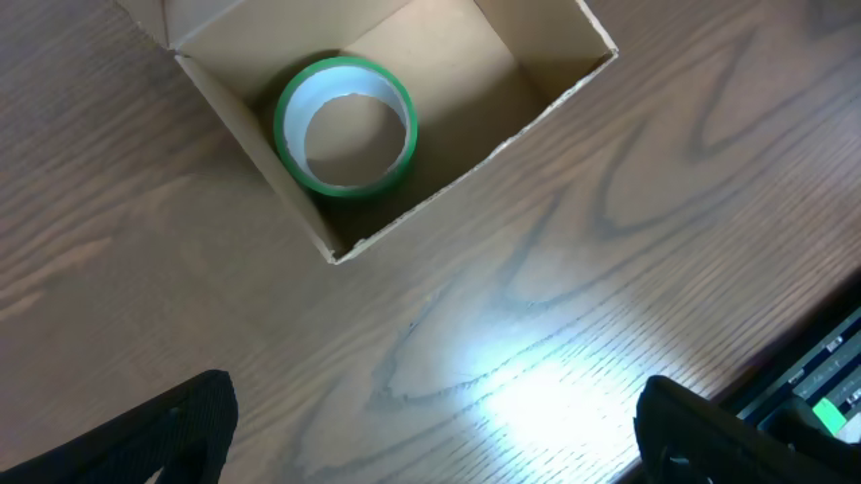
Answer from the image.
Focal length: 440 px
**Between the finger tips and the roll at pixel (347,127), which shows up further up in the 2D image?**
The roll at pixel (347,127).

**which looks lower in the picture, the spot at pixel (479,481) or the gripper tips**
The spot at pixel (479,481).

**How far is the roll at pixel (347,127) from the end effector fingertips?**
26.5 cm.

